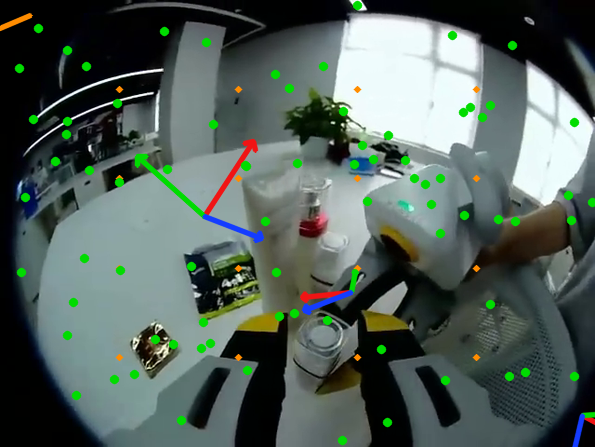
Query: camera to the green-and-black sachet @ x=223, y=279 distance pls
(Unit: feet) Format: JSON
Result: {"value_ft": 0.9}
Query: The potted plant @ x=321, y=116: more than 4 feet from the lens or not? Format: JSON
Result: {"value": false}
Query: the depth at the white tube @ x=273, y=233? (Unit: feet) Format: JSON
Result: {"value_ft": 0.4}
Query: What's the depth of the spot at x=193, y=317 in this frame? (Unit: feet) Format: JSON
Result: {"value_ft": 0.7}
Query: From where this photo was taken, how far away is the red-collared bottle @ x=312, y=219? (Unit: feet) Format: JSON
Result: {"value_ft": 0.6}
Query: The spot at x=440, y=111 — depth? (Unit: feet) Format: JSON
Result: {"value_ft": 5.2}
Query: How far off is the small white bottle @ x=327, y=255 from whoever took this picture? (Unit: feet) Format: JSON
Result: {"value_ft": 0.6}
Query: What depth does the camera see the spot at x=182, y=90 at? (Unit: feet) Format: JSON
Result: {"value_ft": 5.1}
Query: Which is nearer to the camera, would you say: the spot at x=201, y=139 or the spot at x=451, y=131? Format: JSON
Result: {"value": "spot at x=451, y=131"}
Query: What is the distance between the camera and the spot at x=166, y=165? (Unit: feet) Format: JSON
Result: {"value_ft": 6.7}
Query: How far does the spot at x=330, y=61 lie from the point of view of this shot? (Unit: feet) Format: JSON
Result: {"value_ft": 5.9}
